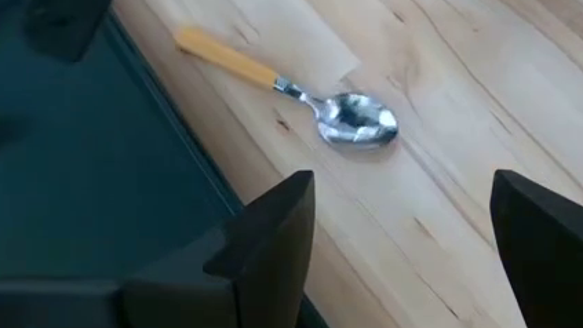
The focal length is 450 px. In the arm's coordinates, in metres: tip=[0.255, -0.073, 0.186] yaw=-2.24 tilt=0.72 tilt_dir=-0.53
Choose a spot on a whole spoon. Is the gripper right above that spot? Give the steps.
Whole spoon: at (295, 90)
Spot straight below the gripper: (413, 244)
Gap right in the image ≈ -0.081 m
Gap up in the image ≈ 0.108 m
Image right, in the arm's axes = (cos(yaw), sin(yaw)) = (cos(-2.24), sin(-2.24)) = (-0.620, -0.784)
Image up, in the arm's axes = (-sin(yaw), cos(yaw)) = (0.784, -0.620)
Move = gap right × image right + gap up × image up = -0.081 × (-0.620, -0.784) + 0.108 × (0.784, -0.620) = (0.135, -0.003) m
New position = tip + move = (0.255, -0.073) + (0.135, -0.003) = (0.390, -0.076) m
Distance to move = √(0.135² + (-0.003)²) = 0.135 m
Lined up (within 0.02 m)? 0.135 ≥ 0.02, so no
